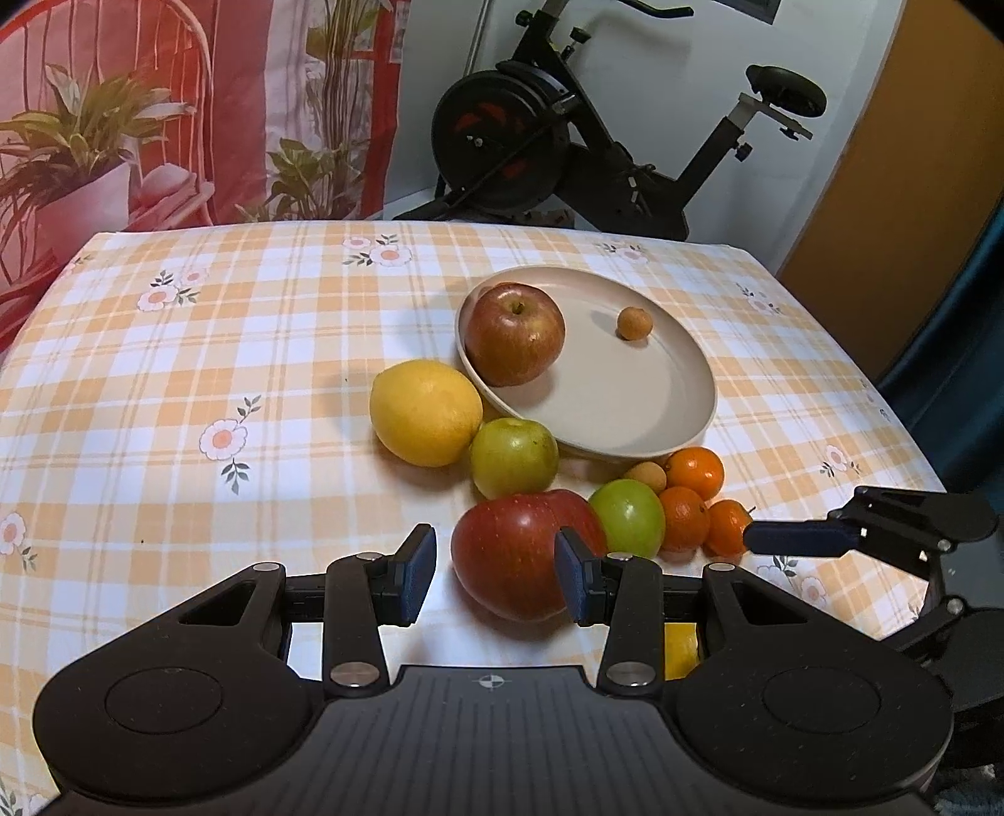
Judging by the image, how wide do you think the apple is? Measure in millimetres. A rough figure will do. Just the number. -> 63
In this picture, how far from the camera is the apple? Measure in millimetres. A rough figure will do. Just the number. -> 272
